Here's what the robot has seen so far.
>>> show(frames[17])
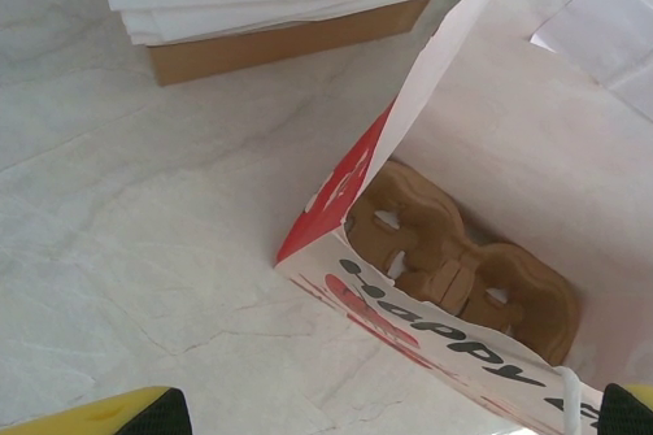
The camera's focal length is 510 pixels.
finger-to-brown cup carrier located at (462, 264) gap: 11 inches
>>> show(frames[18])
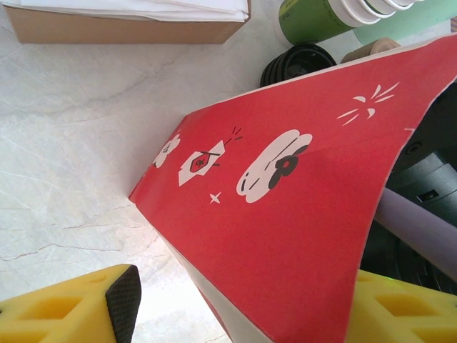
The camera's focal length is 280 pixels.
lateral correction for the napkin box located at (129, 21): left by 3 inches
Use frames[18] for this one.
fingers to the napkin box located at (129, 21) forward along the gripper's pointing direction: 8 inches
